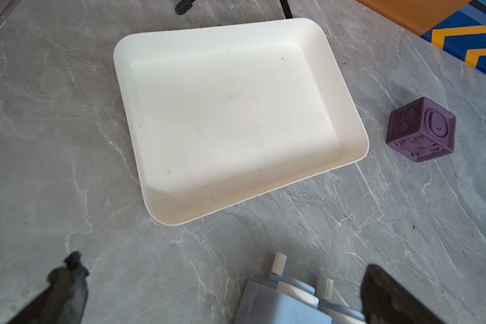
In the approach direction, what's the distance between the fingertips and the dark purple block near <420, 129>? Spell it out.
Twenty-six centimetres

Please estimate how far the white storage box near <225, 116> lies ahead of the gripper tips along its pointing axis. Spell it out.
Twenty-five centimetres

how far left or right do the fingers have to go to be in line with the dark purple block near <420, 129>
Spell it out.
Twenty-five centimetres to the right

